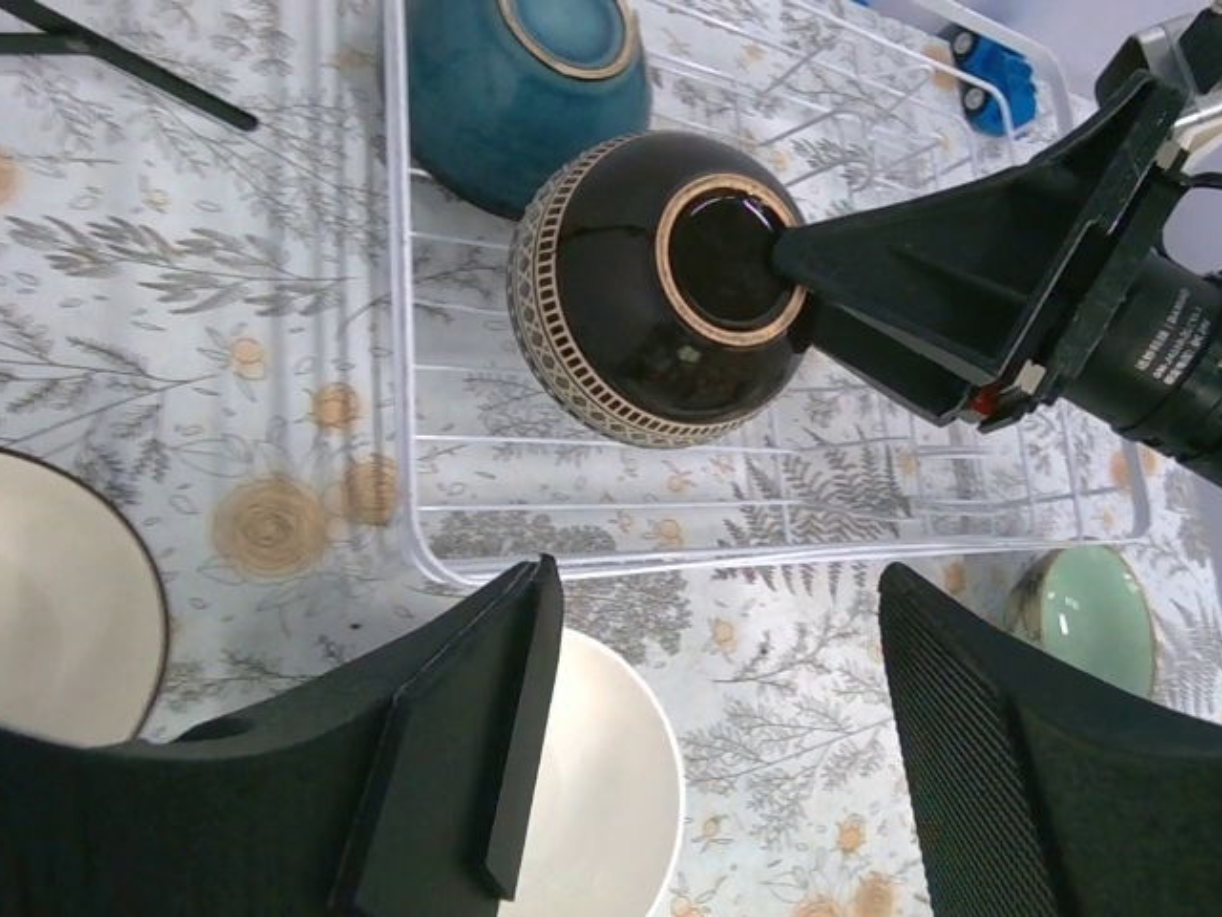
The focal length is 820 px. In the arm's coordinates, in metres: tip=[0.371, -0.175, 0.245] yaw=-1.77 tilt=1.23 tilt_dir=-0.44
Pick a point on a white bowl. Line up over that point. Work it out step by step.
White bowl: at (606, 810)
Where the gripper would land: (399, 644)
Gap right in the image ≈ 0.063 m
Gap up in the image ≈ -0.061 m
Image right, in the arm's axes = (cos(yaw), sin(yaw)) = (cos(-1.77), sin(-1.77)) = (-0.198, -0.980)
Image up, in the arm's axes = (-sin(yaw), cos(yaw)) = (0.980, -0.198)
Move = gap right × image right + gap up × image up = 0.063 × (-0.198, -0.980) + (-0.061) × (0.980, -0.198) = (-0.072, -0.050) m
New position = tip + move = (0.371, -0.175) + (-0.072, -0.050) = (0.299, -0.225) m
Distance to move = √((-0.072)² + (-0.050)²) = 0.088 m
Lined up to begin with (within 0.02 m)? 0.088 ≥ 0.02, so no
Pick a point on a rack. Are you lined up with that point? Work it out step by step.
Rack: at (837, 482)
Where the gripper would land: (399, 644)
Gap right in the image ≈ 0.238 m
Gap up in the image ≈ 0.104 m
Image right, in the arm's axes = (cos(yaw), sin(yaw)) = (cos(-1.77), sin(-1.77)) = (-0.198, -0.980)
Image up, in the arm's axes = (-sin(yaw), cos(yaw)) = (0.980, -0.198)
Move = gap right × image right + gap up × image up = 0.238 × (-0.198, -0.980) + 0.104 × (0.980, -0.198) = (0.055, -0.254) m
New position = tip + move = (0.371, -0.175) + (0.055, -0.254) = (0.426, -0.429) m
Distance to move = √(0.055² + (-0.254)²) = 0.260 m
Lined up (within 0.02 m)? 0.260 ≥ 0.02, so no
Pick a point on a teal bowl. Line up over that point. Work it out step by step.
Teal bowl: at (527, 67)
Where the gripper would land: (399, 644)
Gap right in the image ≈ 0.003 m
Gap up in the image ≈ 0.217 m
Image right, in the arm's axes = (cos(yaw), sin(yaw)) = (cos(-1.77), sin(-1.77)) = (-0.198, -0.980)
Image up, in the arm's axes = (-sin(yaw), cos(yaw)) = (0.980, -0.198)
Move = gap right × image right + gap up × image up = 0.003 × (-0.198, -0.980) + 0.217 × (0.980, -0.198) = (0.212, -0.046) m
New position = tip + move = (0.371, -0.175) + (0.212, -0.046) = (0.583, -0.221) m
Distance to move = √(0.212² + (-0.046)²) = 0.217 m
Lined up to begin with (within 0.02 m)? 0.217 ≥ 0.02, so no
